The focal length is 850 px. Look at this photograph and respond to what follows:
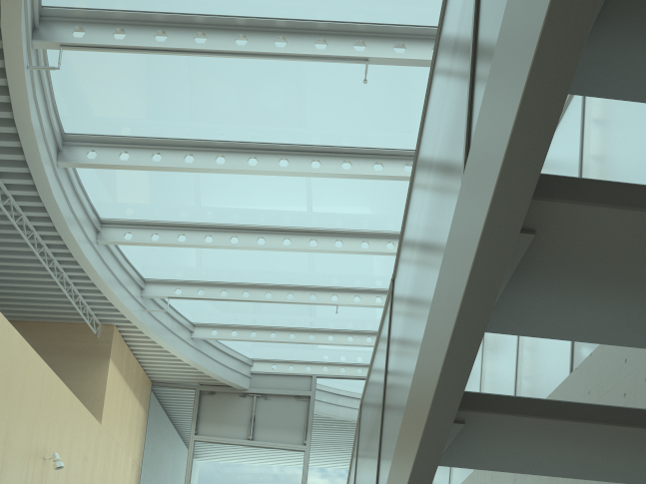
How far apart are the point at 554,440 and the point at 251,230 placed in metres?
8.76

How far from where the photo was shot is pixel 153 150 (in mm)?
8787

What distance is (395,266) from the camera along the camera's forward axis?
2952 mm

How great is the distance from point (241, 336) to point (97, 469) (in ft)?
10.5

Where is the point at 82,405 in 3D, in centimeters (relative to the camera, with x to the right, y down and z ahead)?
(-299, 196, 1052)

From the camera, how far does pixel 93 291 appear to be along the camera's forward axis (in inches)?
434

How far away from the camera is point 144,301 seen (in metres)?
11.9

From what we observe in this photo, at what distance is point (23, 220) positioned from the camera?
9110 mm

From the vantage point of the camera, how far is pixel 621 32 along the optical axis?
117 centimetres

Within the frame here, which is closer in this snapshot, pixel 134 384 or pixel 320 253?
pixel 320 253

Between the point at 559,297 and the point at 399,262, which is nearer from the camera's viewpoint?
the point at 559,297

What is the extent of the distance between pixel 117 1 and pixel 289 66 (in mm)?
1397

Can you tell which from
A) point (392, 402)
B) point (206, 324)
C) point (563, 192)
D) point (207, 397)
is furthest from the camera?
point (207, 397)

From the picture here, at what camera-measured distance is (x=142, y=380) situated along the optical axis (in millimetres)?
13967

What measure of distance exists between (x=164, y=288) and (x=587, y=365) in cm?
731

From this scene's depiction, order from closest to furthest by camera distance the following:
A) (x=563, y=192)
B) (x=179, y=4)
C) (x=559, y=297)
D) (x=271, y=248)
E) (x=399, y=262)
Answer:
(x=563, y=192) → (x=559, y=297) → (x=399, y=262) → (x=179, y=4) → (x=271, y=248)

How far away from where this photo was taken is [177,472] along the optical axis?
555 inches

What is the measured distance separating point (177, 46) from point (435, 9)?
1.93 meters

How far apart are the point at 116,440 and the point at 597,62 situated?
11973mm

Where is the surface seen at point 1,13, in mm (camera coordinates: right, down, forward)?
(-2095, -1402, 6363)

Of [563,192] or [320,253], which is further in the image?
[320,253]

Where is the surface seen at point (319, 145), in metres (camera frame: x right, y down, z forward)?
(-0.03, -0.86, 8.72)

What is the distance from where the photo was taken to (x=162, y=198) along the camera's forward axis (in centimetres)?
977
